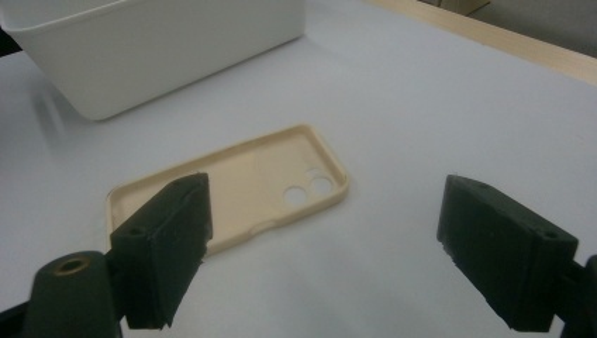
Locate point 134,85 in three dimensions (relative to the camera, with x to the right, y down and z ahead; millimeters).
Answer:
(-151, -77, 280)

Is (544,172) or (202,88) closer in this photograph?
(544,172)

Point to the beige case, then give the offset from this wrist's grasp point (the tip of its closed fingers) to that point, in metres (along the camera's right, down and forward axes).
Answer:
[241,185], offset (-0.051, 0.006, 0.115)

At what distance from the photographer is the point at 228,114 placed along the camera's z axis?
281 mm

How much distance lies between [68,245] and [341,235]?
0.184m

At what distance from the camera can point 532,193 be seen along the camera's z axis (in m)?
0.203

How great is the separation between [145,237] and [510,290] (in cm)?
8.3

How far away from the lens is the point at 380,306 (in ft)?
0.553

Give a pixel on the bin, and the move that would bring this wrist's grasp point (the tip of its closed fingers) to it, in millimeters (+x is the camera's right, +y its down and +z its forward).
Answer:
(155, 48), offset (-137, -114, 161)

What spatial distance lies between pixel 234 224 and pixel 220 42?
0.194 meters

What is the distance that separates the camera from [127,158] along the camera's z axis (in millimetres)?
254

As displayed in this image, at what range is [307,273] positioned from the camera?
0.183 meters

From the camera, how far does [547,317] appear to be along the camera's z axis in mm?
68

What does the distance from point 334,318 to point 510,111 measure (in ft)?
0.726

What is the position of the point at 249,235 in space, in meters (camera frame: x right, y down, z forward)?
(-0.031, 0.044, 0.200)

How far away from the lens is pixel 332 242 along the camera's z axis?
0.194m

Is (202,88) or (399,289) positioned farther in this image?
(202,88)

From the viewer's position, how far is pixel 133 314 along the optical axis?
0.069 metres
